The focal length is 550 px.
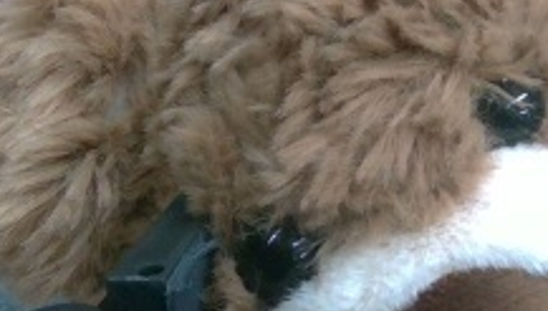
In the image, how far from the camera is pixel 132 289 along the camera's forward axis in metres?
0.07

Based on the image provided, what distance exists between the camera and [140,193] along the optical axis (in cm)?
10.1

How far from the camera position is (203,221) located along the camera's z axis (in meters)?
0.09

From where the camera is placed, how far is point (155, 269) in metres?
0.08

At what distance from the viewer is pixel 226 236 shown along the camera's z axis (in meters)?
0.08

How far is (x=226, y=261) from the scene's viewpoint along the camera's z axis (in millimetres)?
83
